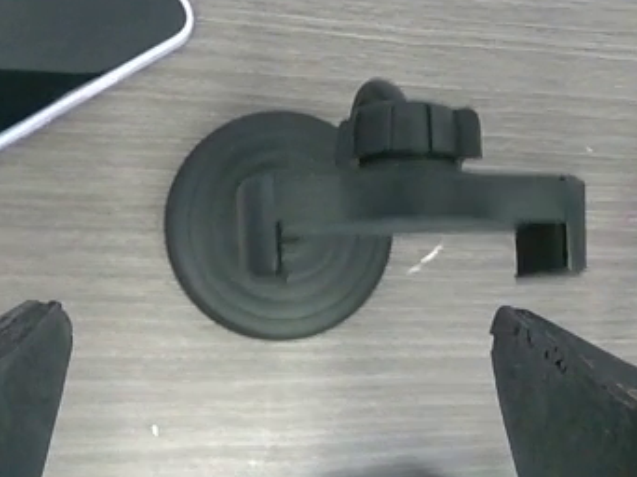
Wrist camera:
Sideways, where's the white-edged phone near column 17, row 40 compared to the fingertips, in centimetres? Positive means left.
Answer:
12.4
What distance along the pointing axis separates the jaws from the white-edged phone near column 17, row 40, in centimetres?
Answer:
20.3
